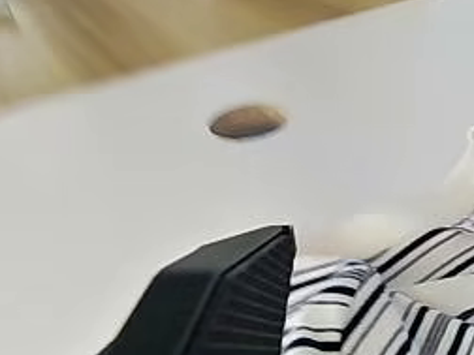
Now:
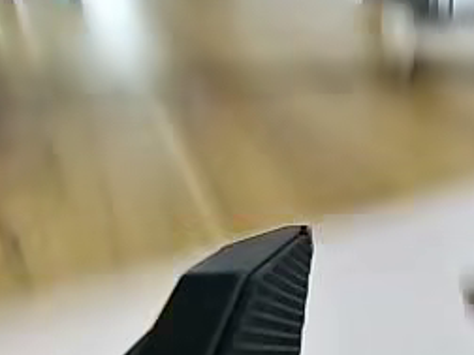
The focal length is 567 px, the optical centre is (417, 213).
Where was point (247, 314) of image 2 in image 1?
on the gripper
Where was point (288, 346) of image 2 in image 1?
on the gripper
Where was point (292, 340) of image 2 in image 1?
on the gripper
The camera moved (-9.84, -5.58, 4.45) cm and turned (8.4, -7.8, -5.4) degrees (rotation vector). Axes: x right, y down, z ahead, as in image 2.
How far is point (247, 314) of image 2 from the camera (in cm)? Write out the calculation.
Match in image 1: it moves with the camera, so can't triangulate
Estimated depth ≈ 7.0 cm
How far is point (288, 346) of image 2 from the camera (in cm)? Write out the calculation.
Match in image 1: it moves with the camera, so can't triangulate
Estimated depth ≈ 8.5 cm
